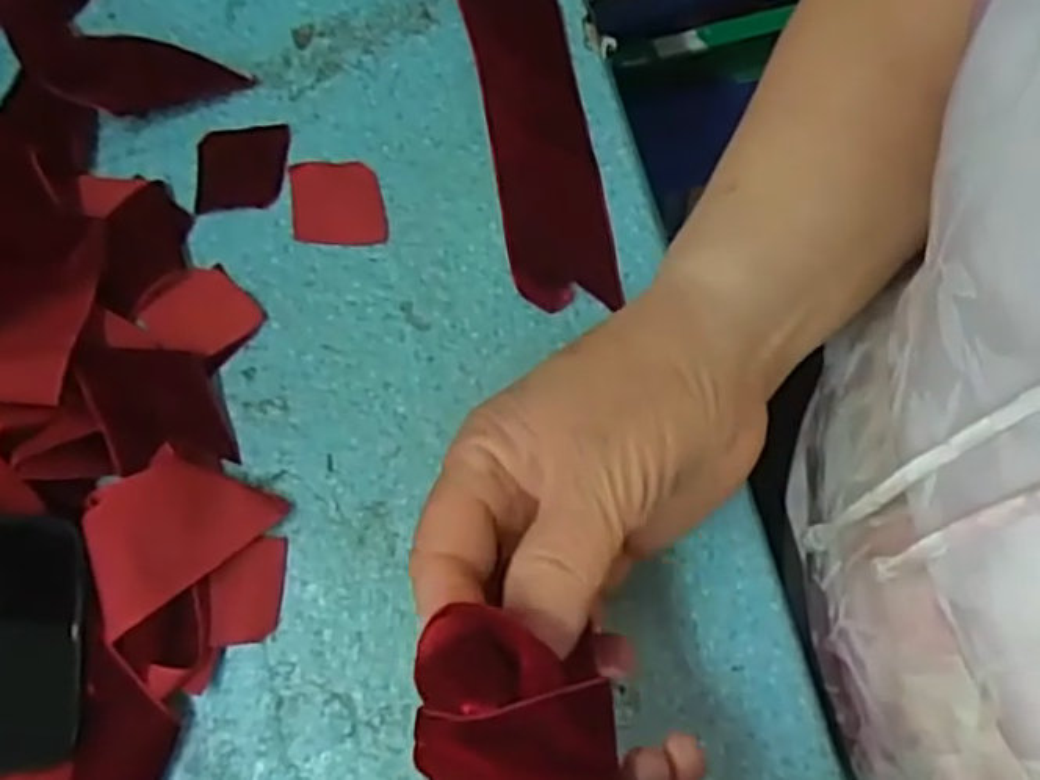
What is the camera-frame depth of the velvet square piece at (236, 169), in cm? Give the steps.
Edge pixels: (197, 169), (285, 169)
Physical size across the view ≈ 3.3 cm
Apparent size = 285 - 197 = 88 px
Focal length ≈ 960 px
Distance = focal length · physical size / apparent size = 960 · 3.3 / 88 = 36.0 cm
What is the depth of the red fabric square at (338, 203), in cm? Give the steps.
Edge pixels: (291, 203), (384, 203)
Physical size across the view ≈ 3.5 cm
Apparent size = 384 - 291 = 93 px
Distance = focal length · physical size / apparent size = 960 · 3.5 / 93 = 36.1 cm
